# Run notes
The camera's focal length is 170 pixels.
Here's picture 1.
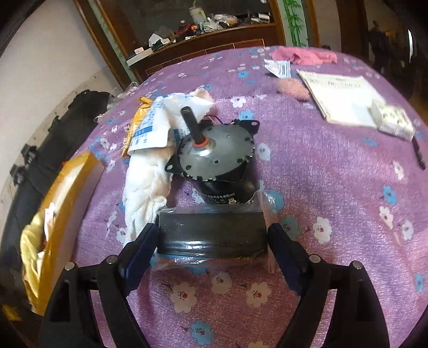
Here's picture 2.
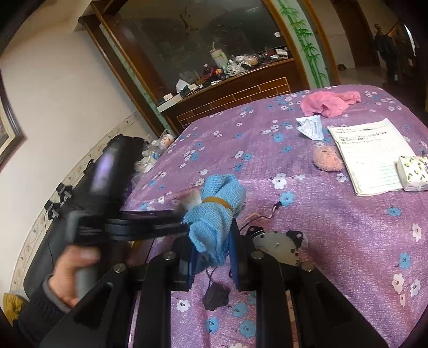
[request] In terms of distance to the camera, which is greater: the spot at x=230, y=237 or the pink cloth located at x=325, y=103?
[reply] the pink cloth located at x=325, y=103
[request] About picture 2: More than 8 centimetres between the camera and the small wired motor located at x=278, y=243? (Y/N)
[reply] Y
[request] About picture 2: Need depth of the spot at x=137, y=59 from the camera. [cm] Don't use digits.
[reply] one hundred fourteen centimetres
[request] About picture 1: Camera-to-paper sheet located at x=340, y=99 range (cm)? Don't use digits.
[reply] eighteen centimetres
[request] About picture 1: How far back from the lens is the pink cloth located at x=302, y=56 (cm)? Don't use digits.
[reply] twenty-nine centimetres
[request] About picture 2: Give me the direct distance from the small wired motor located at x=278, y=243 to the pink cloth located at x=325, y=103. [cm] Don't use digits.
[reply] forty centimetres
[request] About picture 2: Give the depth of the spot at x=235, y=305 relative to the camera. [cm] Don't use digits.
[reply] fifteen centimetres
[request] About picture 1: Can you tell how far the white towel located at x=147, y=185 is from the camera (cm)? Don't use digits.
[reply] thirteen centimetres
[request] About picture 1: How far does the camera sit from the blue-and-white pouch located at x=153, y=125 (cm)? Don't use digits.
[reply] eleven centimetres
